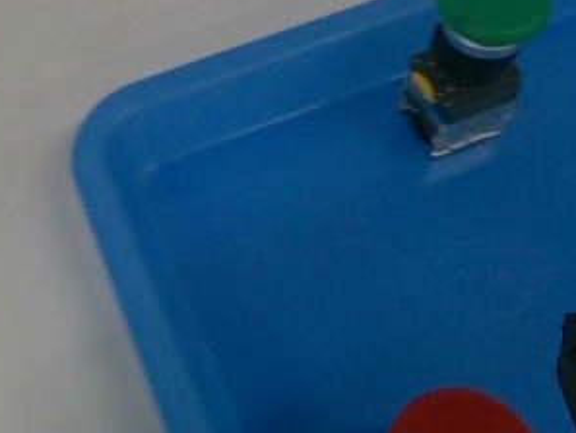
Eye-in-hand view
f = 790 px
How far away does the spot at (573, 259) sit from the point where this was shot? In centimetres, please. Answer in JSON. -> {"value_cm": 31.5}
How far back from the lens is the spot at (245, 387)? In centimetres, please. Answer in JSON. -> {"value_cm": 28.3}
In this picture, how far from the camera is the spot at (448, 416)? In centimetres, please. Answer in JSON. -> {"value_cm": 20.9}
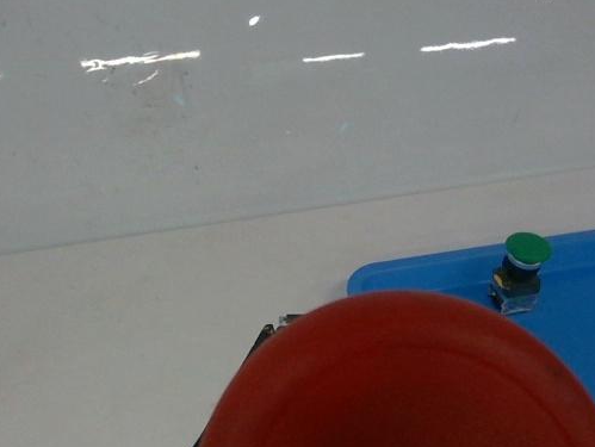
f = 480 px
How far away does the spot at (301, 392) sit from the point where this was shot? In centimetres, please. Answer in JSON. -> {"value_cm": 7.8}
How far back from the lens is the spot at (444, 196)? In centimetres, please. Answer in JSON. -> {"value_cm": 61.3}
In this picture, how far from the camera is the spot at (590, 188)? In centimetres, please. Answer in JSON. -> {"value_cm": 61.5}
